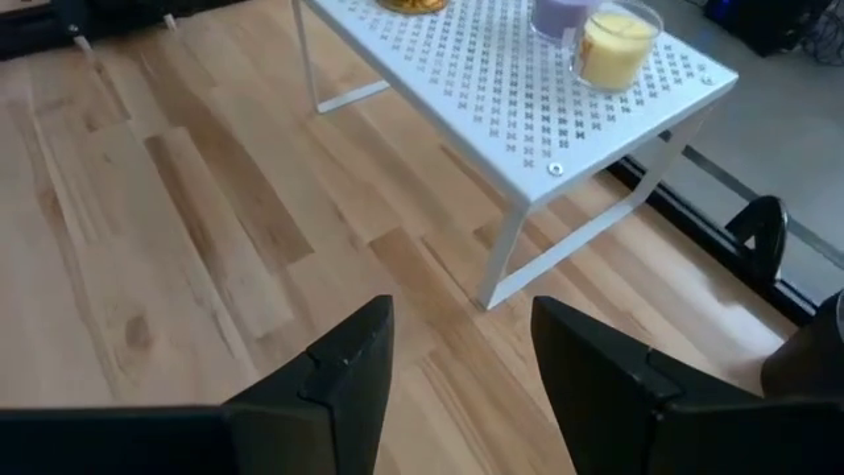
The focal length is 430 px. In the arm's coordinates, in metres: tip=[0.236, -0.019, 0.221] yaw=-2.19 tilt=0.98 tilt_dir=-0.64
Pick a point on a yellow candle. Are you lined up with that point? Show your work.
Yellow candle: pixel (620, 34)
Going straight down, the gripper lands at: (436, 459)
Offset right in the image ≈ 0.115 m
Offset up in the image ≈ 0.219 m
Image right, in the arm's axes = (cos(yaw), sin(yaw)) = (cos(-2.19), sin(-2.19)) = (-0.580, -0.814)
Image up, in the arm's axes = (-sin(yaw), cos(yaw)) = (0.814, -0.580)
Move = offset right * image right + offset up * image up = 0.115 * (-0.580, -0.814) + 0.219 * (0.814, -0.580) = (0.112, -0.221) m
Goal = tip + move = (0.236, -0.019) + (0.112, -0.221) = (0.348, -0.240) m
Distance to move = sqrt(0.112^2 + (-0.221)^2) = 0.248 m
Lined up (within 0.02 m)? 0.248 >= 0.02, so no
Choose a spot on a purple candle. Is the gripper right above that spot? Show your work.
Purple candle: pixel (563, 19)
Going straight down, the gripper lands at: (436, 459)
Offset right in the image ≈ 0.094 m
Offset up in the image ≈ 0.276 m
Image right, in the arm's axes = (cos(yaw), sin(yaw)) = (cos(-2.19), sin(-2.19)) = (-0.580, -0.814)
Image up, in the arm's axes = (-sin(yaw), cos(yaw)) = (0.814, -0.580)
Move = offset right * image right + offset up * image up = 0.094 * (-0.580, -0.814) + 0.276 * (0.814, -0.580) = (0.170, -0.237) m
Goal = tip + move = (0.236, -0.019) + (0.170, -0.237) = (0.406, -0.256) m
Distance to move = sqrt(0.170^2 + (-0.237)^2) = 0.292 m
Lined up (within 0.02 m)? 0.292 >= 0.02, so no
